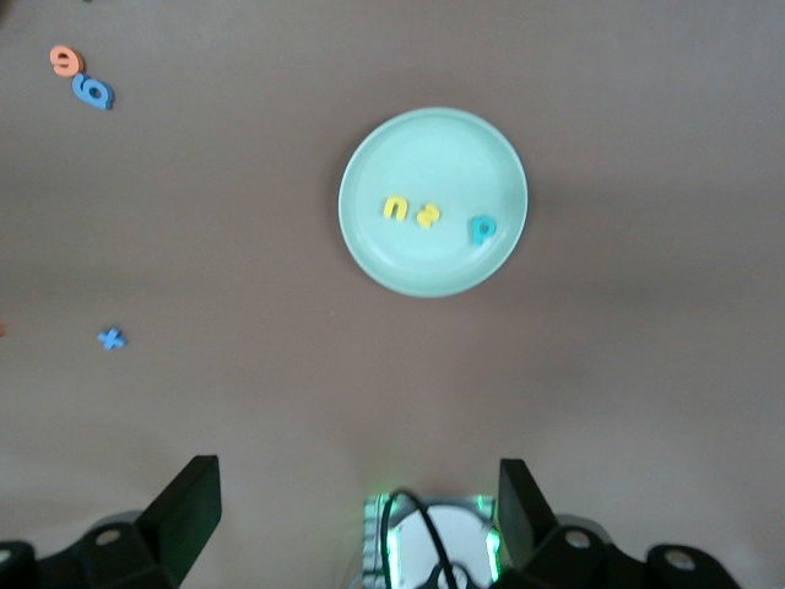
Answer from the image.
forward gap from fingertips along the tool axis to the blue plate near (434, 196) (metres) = 0.365
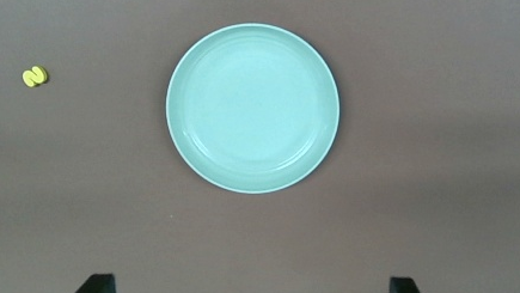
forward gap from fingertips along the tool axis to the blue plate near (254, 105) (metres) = 0.393
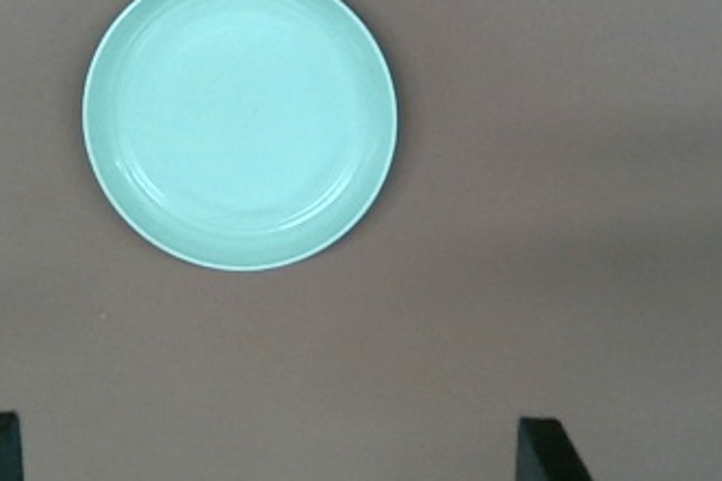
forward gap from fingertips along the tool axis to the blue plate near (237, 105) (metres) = 0.393
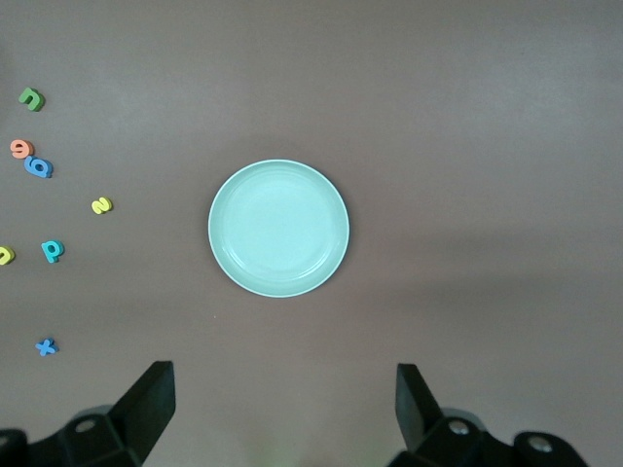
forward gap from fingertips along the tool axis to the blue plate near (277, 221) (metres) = 0.393
